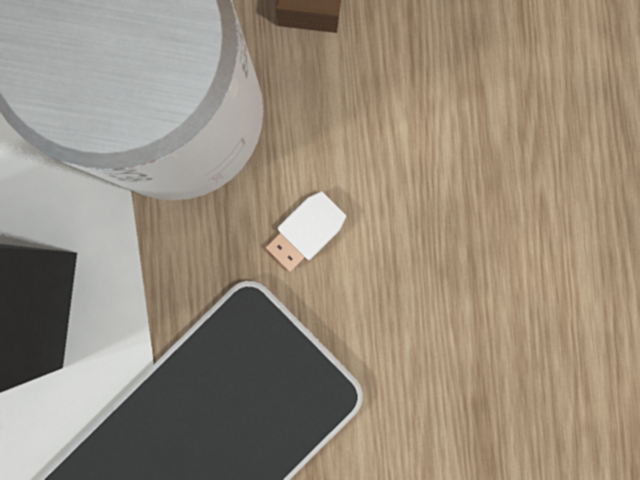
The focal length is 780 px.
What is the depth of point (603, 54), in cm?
33.0
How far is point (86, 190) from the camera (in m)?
0.327
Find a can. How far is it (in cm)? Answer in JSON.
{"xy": [133, 90], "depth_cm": 21.8}
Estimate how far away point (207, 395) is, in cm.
31.6
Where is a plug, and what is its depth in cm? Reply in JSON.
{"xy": [306, 230], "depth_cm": 31.9}
